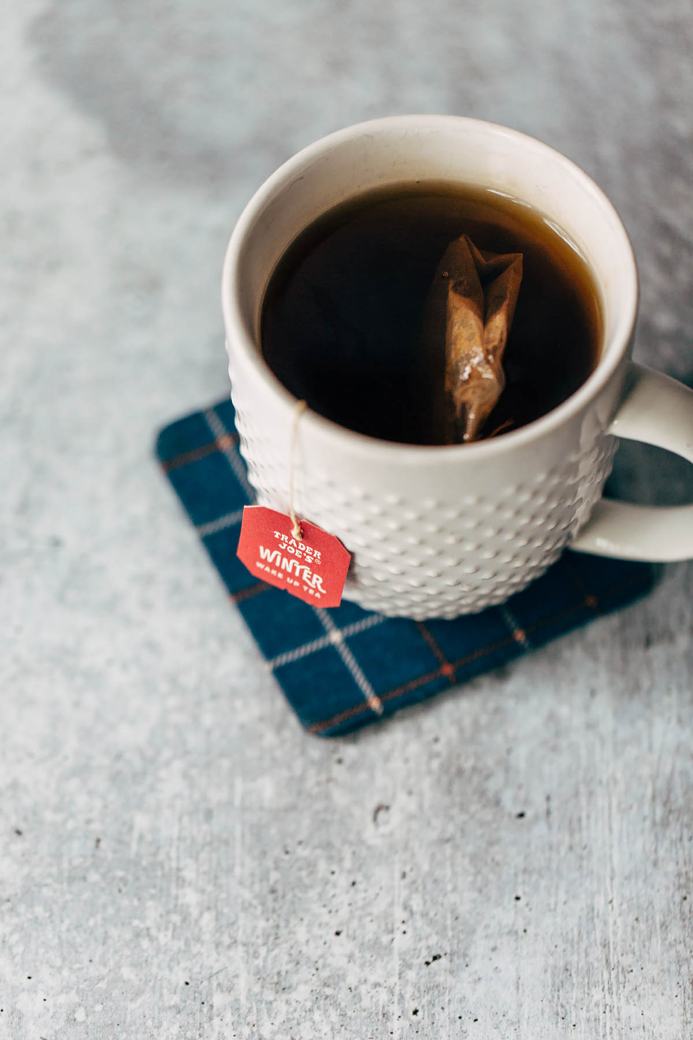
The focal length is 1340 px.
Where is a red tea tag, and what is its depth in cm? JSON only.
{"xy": [293, 556], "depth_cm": 31.3}
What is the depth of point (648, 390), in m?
0.294
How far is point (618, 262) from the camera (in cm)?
29.5
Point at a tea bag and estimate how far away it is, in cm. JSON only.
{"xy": [470, 333], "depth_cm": 30.7}
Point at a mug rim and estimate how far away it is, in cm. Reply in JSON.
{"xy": [396, 448], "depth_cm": 27.5}
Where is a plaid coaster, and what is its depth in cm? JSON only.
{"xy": [351, 638], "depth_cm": 36.8}
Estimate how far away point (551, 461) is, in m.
0.285
